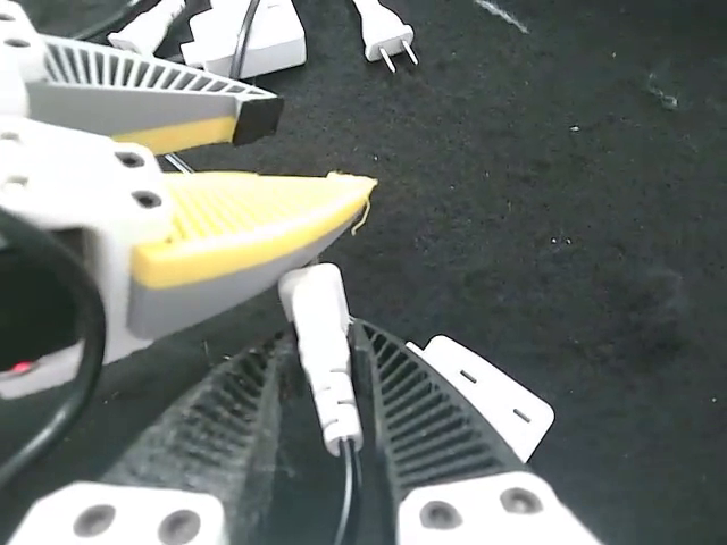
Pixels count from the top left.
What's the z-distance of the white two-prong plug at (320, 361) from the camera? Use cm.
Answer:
The white two-prong plug at (320, 361) sits about 11.2cm away.
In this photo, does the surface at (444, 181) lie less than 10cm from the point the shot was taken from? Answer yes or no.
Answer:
no
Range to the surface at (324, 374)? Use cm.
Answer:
The surface at (324, 374) sits about 11.1cm away.
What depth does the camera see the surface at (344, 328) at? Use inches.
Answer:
It's 4.7in away.
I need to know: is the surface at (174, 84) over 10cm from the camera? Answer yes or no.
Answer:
yes
